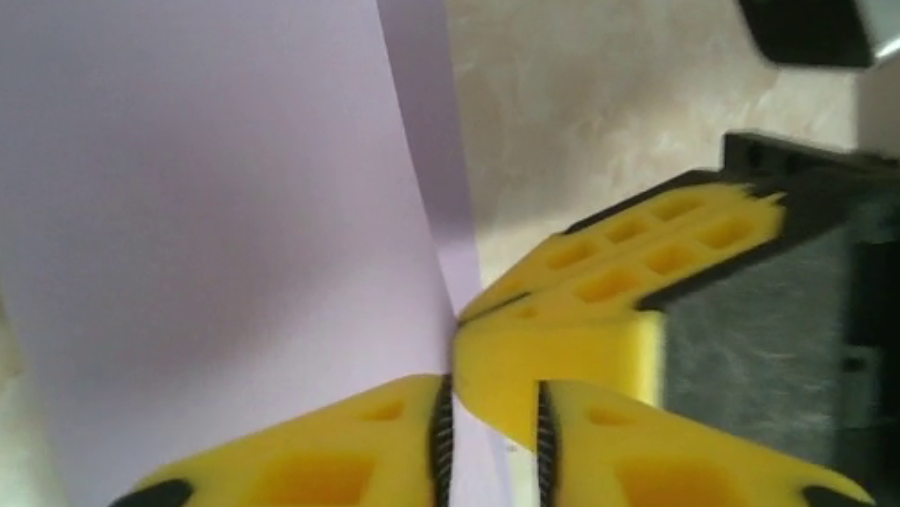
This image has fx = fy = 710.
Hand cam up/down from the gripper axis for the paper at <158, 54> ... Up.
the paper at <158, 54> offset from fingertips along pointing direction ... 6.2 cm.
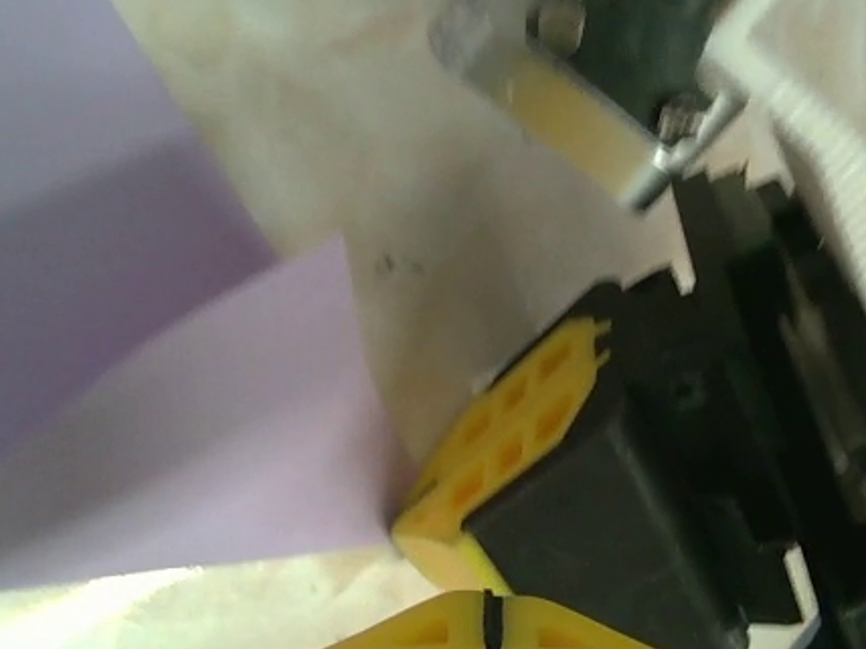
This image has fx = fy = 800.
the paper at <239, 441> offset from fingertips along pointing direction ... 5.5 cm.
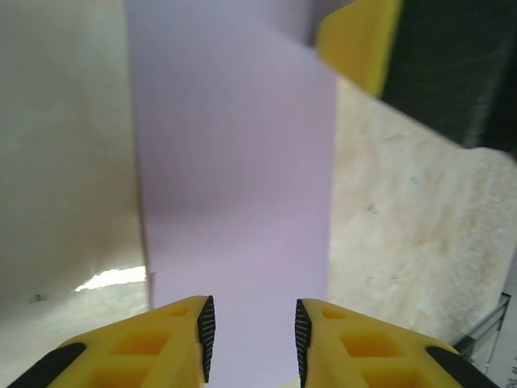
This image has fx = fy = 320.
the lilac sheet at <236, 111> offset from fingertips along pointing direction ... 5.4 cm.
